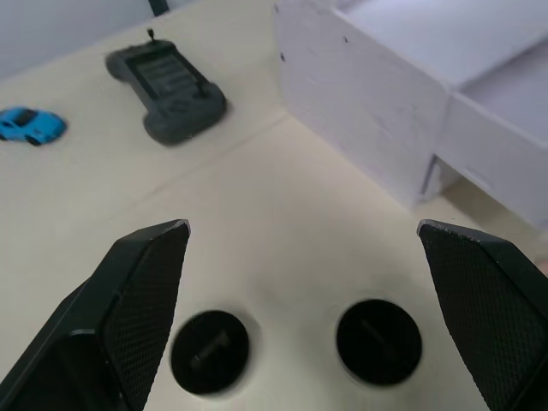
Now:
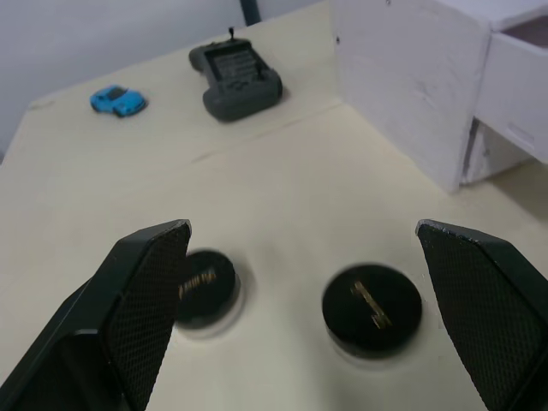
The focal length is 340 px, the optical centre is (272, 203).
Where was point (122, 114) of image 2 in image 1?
[40, 142]
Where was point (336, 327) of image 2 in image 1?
[354, 369]
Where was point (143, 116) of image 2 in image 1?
[67, 143]
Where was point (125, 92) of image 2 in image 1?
[36, 115]
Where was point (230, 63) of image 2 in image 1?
[159, 74]
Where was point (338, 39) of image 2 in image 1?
[283, 57]
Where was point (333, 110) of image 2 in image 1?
[282, 124]
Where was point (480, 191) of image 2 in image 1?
[433, 204]
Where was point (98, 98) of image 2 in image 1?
[2, 124]
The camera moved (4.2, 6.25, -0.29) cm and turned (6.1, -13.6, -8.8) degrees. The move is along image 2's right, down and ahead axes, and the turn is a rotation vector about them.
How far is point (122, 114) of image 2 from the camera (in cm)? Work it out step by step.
In image 1: (40, 142)
Lens distortion: small
With the camera's turn undone = (40, 142) rotated by (-6.1, 13.6, 8.8) degrees = (153, 159)
Parallax in y = 159 - 114 = 45 px
Pixels from centre = 159 - 203 = -44 px
Depth = (focal length * move down - pixels from centre * move ahead) / parallax = (340 * 6.25 - (-44) * (-0.29)) / 45 = (2125 - 12.76) / 45 = 2112.24 / 45 = 46.9 cm
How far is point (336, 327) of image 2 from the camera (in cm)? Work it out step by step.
In image 1: (354, 369)
Lens distortion: small
With the camera's turn undone = (354, 369) rotated by (-6.1, 13.6, 8.8) degrees = (420, 453)
Parallax in y = 453 - 327 = 126 px
Pixels from centre = 453 - 203 = 250 px
Depth = (focal length * move down - pixels from centre * move ahead) / parallax = (340 * 6.25 - 250 * (-0.29)) / 126 = (2125 - (-72.5)) / 126 = 2197.5 / 126 = 17.4 cm
